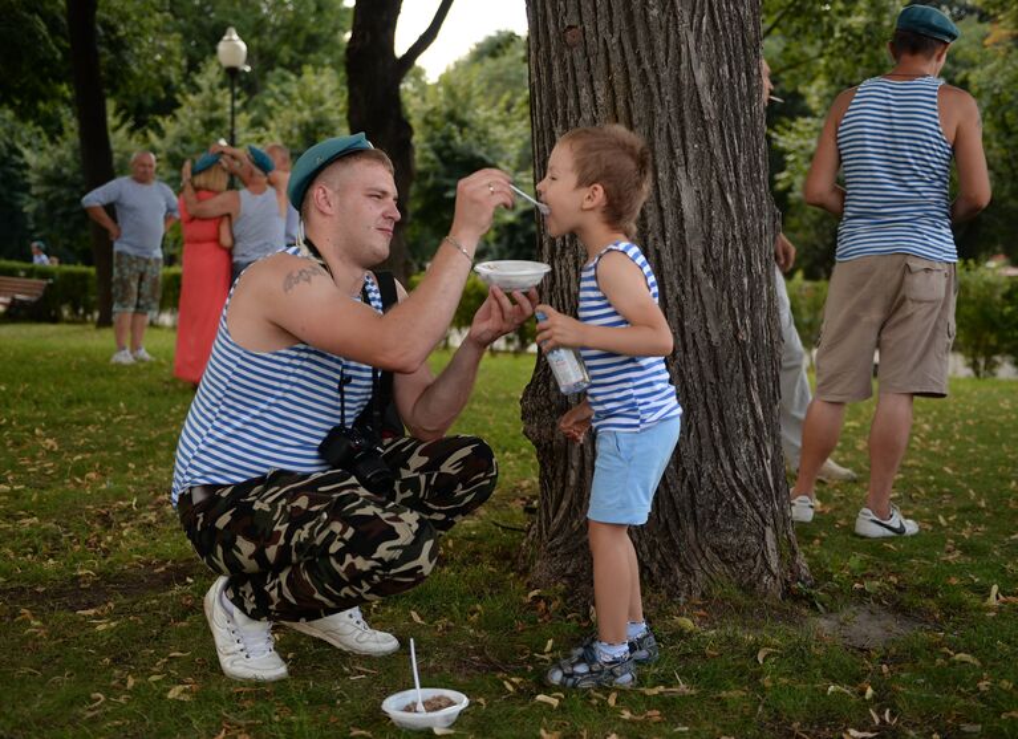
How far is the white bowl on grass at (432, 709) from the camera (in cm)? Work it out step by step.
Edge pixels: (381, 708), (469, 703)
Actual span ≈ 22.4 cm
Span in pixels = √((469 − 381)² + (708 − 703)²) = 88 px
Focal length ≈ 1160 px
Depth = focal length × actual span / span in pixels = 1160 × 22.4 / 88 = 295.3 cm
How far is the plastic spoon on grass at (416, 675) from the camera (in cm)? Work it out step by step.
Edge pixels: (409, 638), (421, 713)
Actual span ≈ 19.5 cm
Span in pixels = √((421 − 409)² + (713 − 638)²) = 76 px
Depth = focal length × actual span / span in pixels = 1160 × 19.5 / 76 = 297.6 cm
